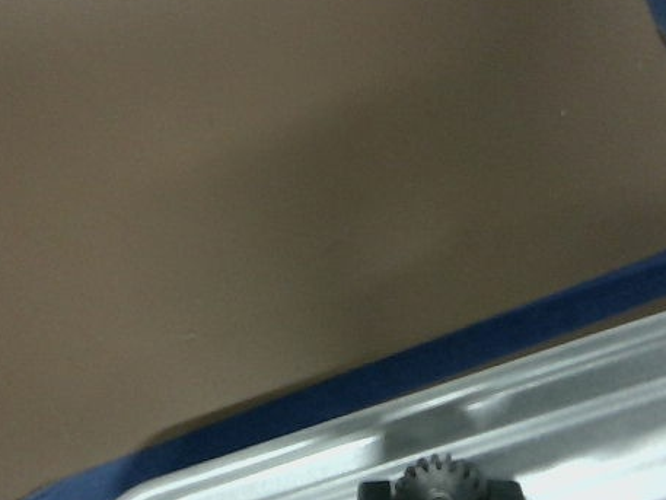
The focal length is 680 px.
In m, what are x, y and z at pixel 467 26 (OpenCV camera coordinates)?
(0.032, -0.053, 0.163)

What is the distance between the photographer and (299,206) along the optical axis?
17.2 centimetres

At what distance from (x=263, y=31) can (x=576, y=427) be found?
12.4cm

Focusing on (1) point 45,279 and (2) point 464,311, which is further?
(1) point 45,279

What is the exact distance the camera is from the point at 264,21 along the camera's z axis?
17.4 cm

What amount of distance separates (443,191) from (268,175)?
0.044 m

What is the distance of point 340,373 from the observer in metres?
0.170

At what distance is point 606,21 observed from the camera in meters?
0.156

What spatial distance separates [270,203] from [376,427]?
62 mm

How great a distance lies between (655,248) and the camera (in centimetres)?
15.4

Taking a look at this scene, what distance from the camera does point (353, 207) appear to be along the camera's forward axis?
169 mm

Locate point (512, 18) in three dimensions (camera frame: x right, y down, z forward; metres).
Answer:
(0.043, -0.055, 0.161)

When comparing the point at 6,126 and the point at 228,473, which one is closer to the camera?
the point at 228,473

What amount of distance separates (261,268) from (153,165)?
0.127 feet

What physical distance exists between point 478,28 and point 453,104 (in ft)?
0.061

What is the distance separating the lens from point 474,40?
163 millimetres

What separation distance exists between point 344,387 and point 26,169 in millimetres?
102

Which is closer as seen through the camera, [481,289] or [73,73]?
[481,289]

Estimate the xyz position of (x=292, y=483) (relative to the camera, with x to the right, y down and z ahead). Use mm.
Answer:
(-10, 57, 163)

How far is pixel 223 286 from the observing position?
176 mm

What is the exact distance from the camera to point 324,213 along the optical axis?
0.170 m
